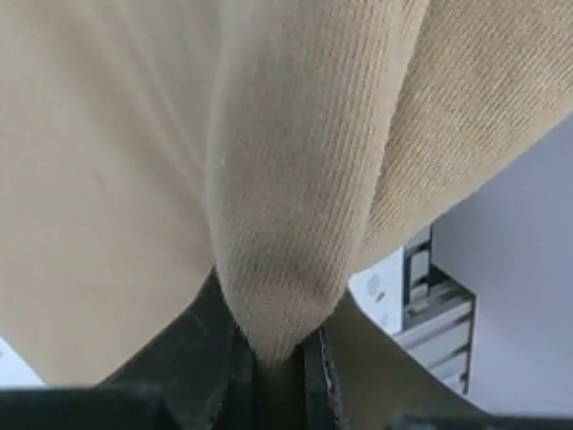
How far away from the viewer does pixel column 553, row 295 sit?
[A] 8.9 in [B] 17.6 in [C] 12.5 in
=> B
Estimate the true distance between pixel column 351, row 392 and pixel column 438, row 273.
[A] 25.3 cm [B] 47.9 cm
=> B
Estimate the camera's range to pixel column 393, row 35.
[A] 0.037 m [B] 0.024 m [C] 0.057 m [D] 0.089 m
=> D
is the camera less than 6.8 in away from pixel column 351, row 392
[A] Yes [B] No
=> A
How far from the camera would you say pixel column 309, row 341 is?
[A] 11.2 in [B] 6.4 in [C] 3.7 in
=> C
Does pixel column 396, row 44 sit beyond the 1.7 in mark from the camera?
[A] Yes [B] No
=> A
